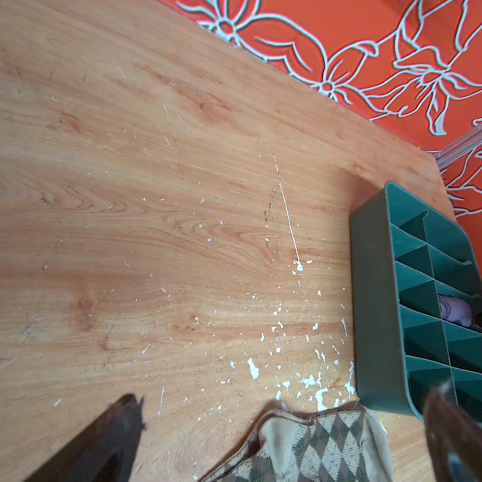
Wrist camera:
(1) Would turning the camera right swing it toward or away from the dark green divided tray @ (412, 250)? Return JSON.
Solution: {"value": "toward"}
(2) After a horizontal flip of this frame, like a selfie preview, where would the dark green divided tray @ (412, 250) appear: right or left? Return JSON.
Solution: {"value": "left"}
